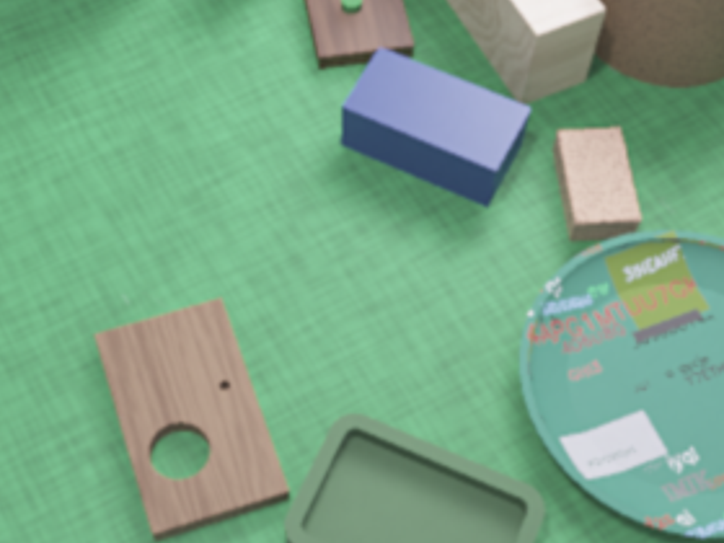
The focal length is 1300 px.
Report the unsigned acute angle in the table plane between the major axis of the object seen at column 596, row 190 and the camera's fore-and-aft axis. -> Approx. 9°.
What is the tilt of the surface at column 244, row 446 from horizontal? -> Approx. 0°.
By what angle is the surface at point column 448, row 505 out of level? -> Approx. 0°.
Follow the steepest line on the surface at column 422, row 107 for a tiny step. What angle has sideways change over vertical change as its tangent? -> Approx. 90°.
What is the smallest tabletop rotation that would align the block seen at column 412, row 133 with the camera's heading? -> Approx. 67°.
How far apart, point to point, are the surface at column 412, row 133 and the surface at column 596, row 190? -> Approx. 10.8 cm.
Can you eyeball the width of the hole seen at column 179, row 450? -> Approx. 3.2 cm.
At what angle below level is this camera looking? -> Approx. 59°.
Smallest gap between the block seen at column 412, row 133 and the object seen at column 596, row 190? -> Approx. 1.8 cm.
